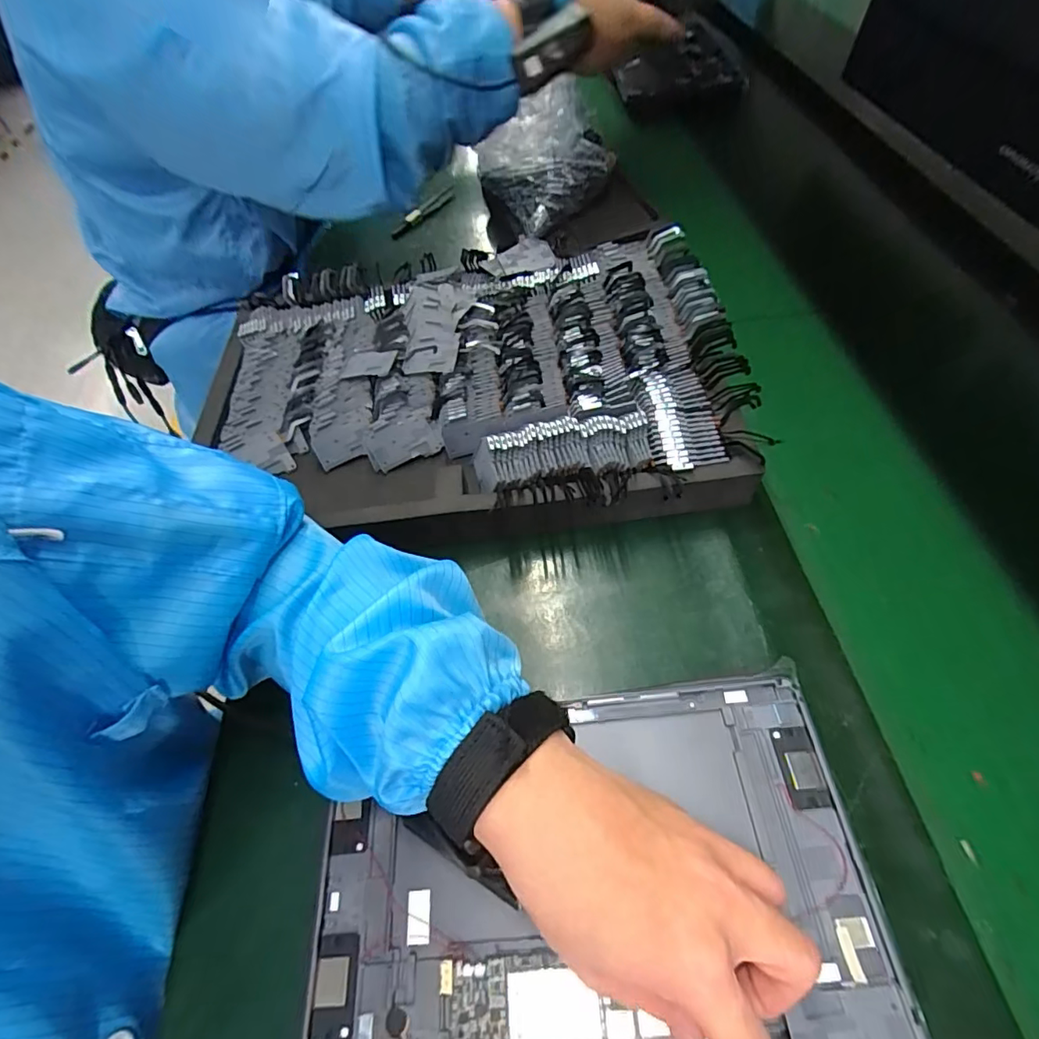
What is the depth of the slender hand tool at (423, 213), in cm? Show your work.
Edges: (391, 234), (454, 189)
Actual size parallel to the image plane ≈ 10.0 cm
Apparent size = √((454 - 391)² + (234 - 189)²) = 77 px
Focal length ≈ 520 px
Distance = focal length × actual size / apparent size = 520 × 10.0 / 77 = 67.5 cm
